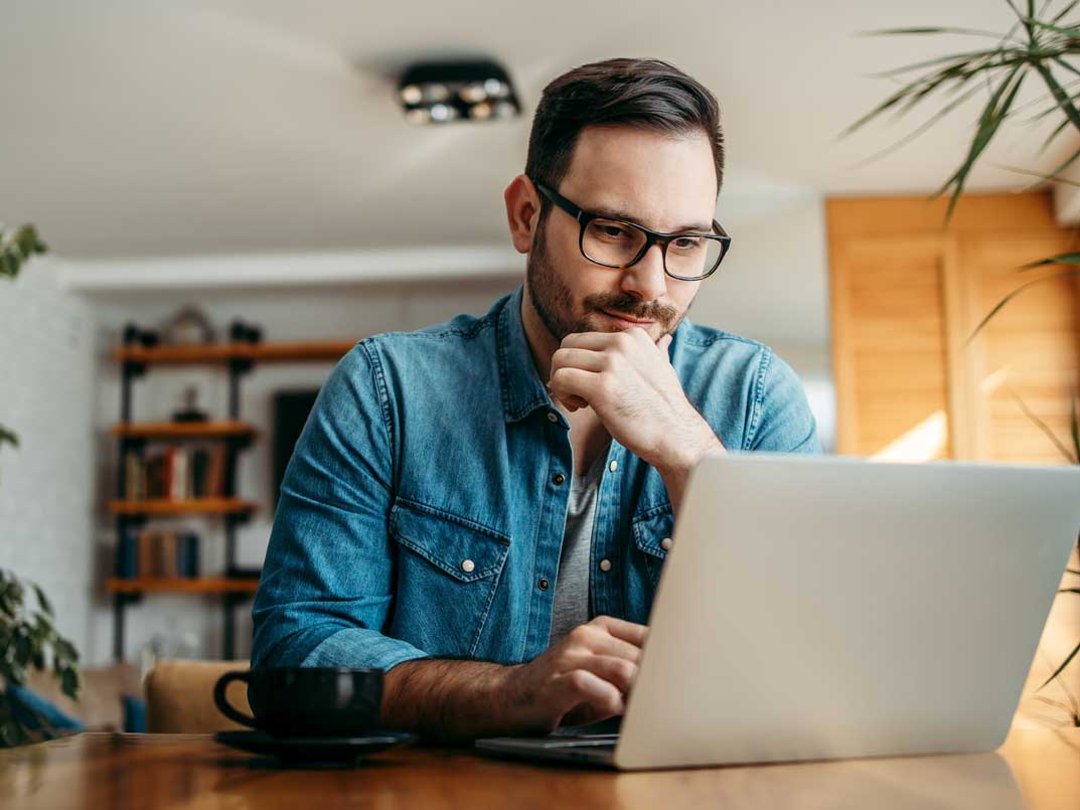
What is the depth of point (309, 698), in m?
0.772
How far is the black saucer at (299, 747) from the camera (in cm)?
76.4
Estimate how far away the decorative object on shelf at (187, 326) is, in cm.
657.0
